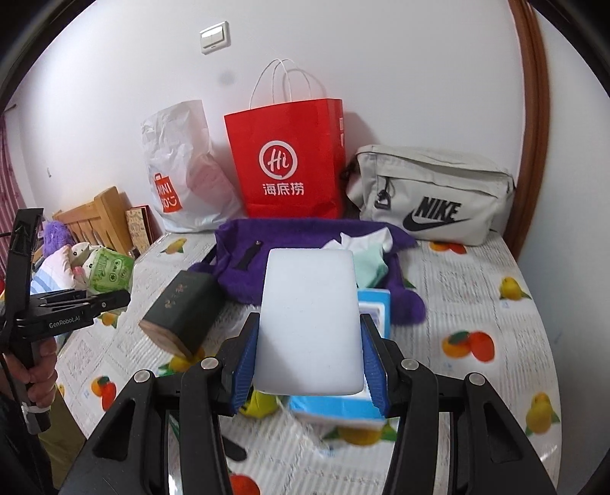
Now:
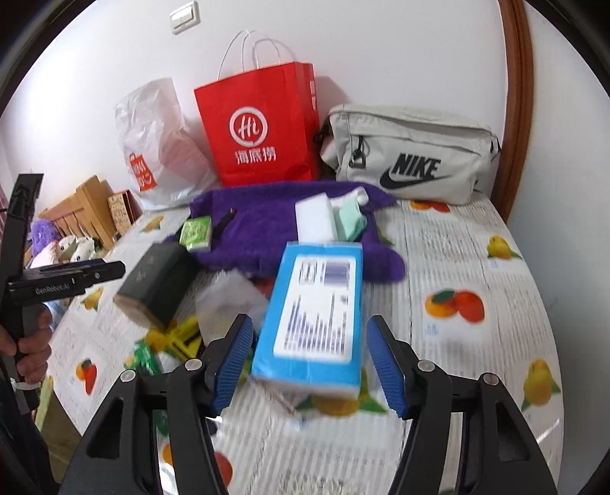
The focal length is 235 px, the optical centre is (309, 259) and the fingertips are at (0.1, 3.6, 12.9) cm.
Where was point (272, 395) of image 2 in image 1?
[301, 426]
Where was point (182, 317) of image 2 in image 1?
[210, 347]
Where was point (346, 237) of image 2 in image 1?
[368, 283]
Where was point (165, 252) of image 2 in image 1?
[194, 281]
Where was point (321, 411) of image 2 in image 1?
[347, 440]
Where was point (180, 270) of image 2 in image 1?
[208, 300]
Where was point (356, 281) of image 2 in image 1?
[384, 325]
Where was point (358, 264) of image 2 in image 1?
[386, 309]
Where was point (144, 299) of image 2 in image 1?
[173, 327]
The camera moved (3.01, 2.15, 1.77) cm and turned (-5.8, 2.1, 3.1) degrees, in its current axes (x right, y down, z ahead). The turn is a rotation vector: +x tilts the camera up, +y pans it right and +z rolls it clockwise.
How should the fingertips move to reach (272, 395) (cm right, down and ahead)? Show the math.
In image 1: (301, 426)
Lens distortion: too large to triangulate
Depth by eye ≈ 20.3 cm
Right of the camera ≈ -3.8 cm
Down from the camera ≈ 13.6 cm
From the fingertips = (right, down, depth) - fingertips = (-3.8, 13.6, 20.3) - (0.1, 3.6, 12.9) = (-3.9, 10.0, 7.4) cm
Between the fingers? no
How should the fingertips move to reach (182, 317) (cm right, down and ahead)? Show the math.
In image 1: (210, 347)
Lens distortion: too large to triangulate
Depth by eye ≈ 28.5 cm
Right of the camera ≈ -17.7 cm
Down from the camera ≈ 8.2 cm
From the fingertips = (right, down, depth) - fingertips = (-17.7, 8.2, 28.5) - (0.1, 3.6, 12.9) = (-17.8, 4.6, 15.6) cm
Between the fingers? no
